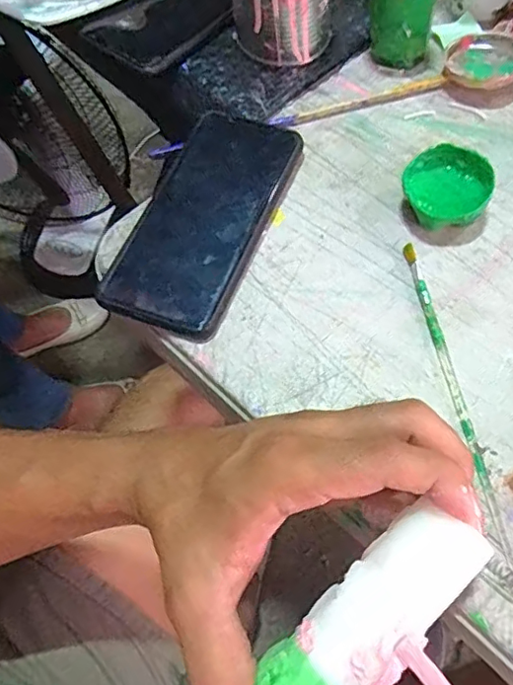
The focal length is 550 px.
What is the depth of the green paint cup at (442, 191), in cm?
35.1
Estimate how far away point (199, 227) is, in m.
0.34
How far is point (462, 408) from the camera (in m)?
0.30
